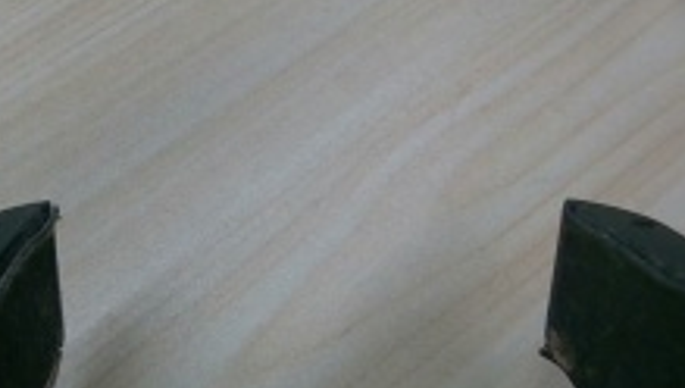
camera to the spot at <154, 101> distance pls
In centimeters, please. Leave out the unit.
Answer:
13.7
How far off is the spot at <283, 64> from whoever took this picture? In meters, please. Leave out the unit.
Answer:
0.145
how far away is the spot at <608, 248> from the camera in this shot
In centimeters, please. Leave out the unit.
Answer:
8.6
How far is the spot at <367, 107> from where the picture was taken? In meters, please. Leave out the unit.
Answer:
0.143
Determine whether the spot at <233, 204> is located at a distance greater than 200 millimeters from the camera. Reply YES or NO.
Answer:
NO
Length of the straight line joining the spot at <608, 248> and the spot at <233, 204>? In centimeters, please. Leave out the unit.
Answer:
6.8
